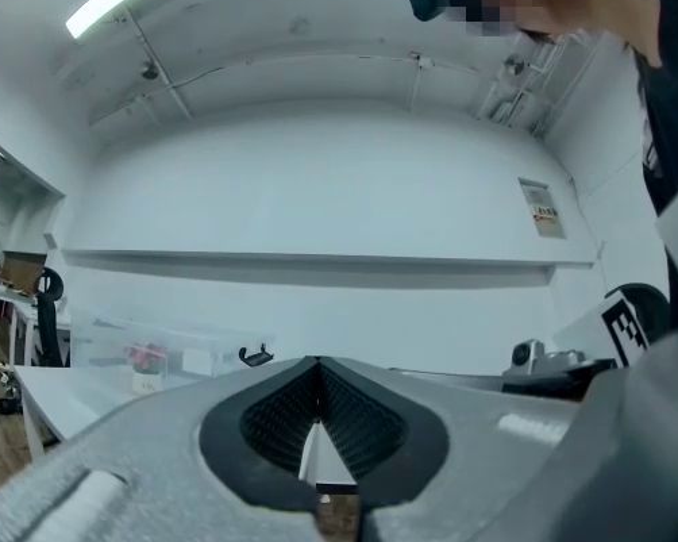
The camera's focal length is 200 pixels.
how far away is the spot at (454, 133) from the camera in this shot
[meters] 1.487 meters.
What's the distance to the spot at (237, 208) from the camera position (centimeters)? 124.7 centimeters.
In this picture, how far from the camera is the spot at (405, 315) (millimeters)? 1219 millimeters.
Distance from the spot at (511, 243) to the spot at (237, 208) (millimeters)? 1909 millimeters.
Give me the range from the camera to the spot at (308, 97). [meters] 1.592 meters.
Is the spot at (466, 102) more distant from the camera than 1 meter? Yes.
